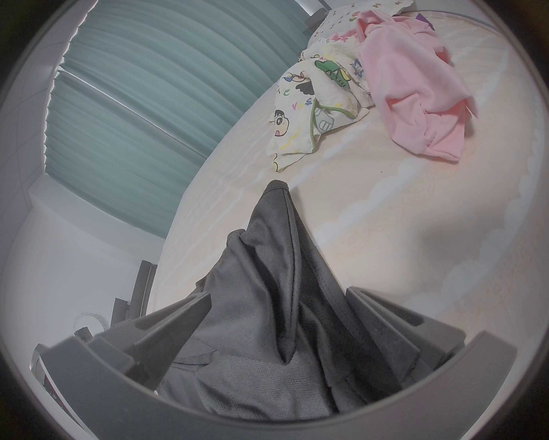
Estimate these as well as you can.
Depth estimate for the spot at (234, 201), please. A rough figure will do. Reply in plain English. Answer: Along the camera's viewing axis, the spot at (234, 201) is 27 centimeters out.
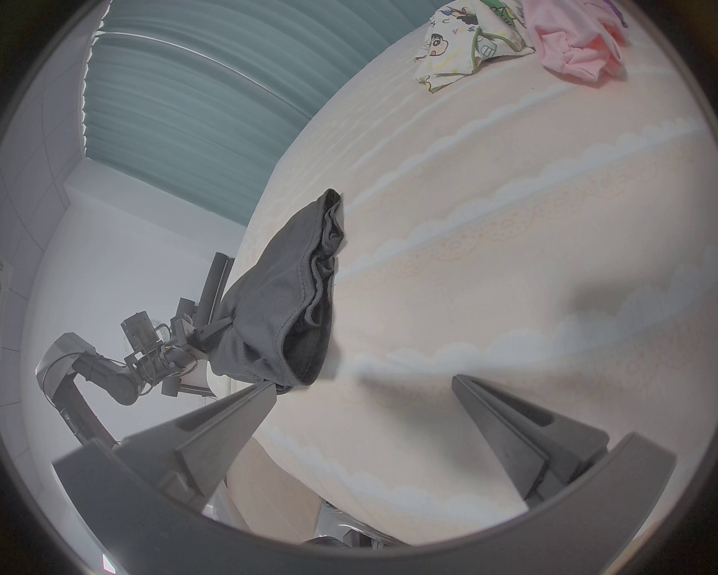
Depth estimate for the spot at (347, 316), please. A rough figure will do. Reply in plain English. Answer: Along the camera's viewing axis, the spot at (347, 316) is 14 centimeters out.
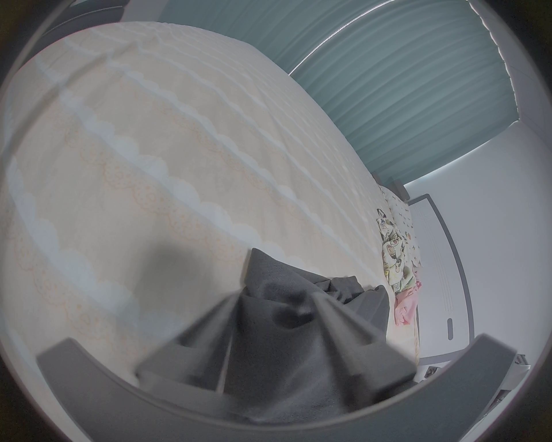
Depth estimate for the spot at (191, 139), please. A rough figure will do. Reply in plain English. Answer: Along the camera's viewing axis, the spot at (191, 139) is 11 centimeters out.
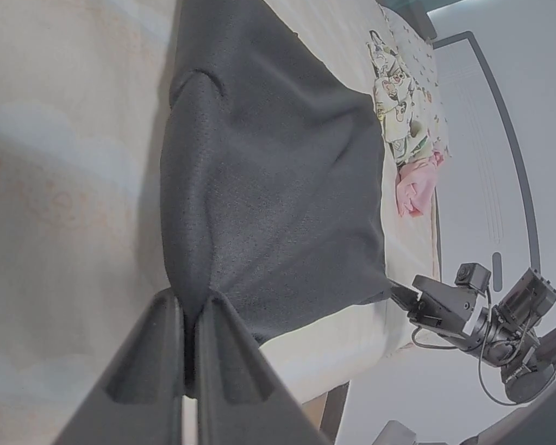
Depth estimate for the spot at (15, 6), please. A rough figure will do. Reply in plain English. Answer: Along the camera's viewing axis, the spot at (15, 6) is 5 centimeters out.
